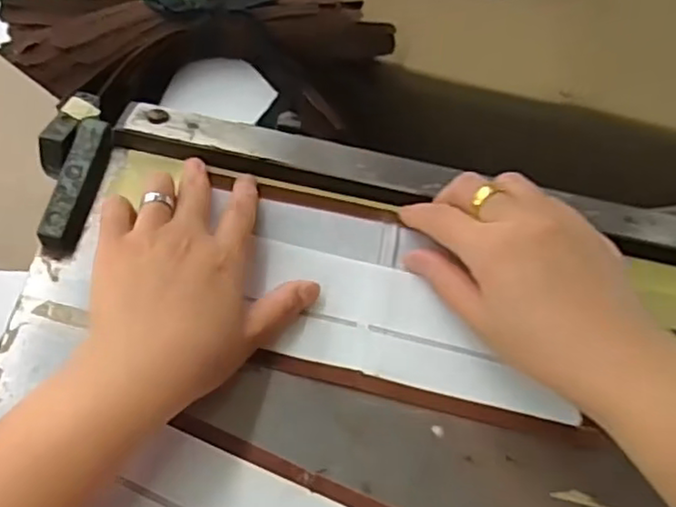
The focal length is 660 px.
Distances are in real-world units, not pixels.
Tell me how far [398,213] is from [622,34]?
16.57 inches

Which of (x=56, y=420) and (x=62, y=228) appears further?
(x=62, y=228)

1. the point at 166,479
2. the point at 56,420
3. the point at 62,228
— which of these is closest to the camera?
the point at 56,420

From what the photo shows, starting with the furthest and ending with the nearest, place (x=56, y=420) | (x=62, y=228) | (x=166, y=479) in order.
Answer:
(x=62, y=228) → (x=166, y=479) → (x=56, y=420)

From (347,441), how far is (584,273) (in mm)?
129

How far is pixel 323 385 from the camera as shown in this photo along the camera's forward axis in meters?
0.34

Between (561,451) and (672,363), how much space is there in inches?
3.04

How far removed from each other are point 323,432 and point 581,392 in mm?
112

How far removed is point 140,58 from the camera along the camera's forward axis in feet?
1.66

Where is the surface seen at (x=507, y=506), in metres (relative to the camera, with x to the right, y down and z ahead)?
(0.075, 0.119, 0.336)

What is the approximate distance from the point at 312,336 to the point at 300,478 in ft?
0.23

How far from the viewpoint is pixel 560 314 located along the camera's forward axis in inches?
12.32

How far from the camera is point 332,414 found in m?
0.33

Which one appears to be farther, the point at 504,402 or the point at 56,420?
the point at 504,402

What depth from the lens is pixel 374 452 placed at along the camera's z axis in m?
0.33

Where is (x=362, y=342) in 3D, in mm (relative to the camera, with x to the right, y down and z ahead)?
(10, 46, 353)

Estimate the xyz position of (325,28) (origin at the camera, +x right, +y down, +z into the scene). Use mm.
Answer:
(-15, -191, 578)

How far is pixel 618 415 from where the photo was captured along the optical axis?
11.99 inches

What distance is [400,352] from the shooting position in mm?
355

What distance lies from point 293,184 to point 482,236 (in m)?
0.11

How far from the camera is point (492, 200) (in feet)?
1.11

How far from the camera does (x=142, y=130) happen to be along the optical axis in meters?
0.37

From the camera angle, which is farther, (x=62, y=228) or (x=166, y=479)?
(x=62, y=228)
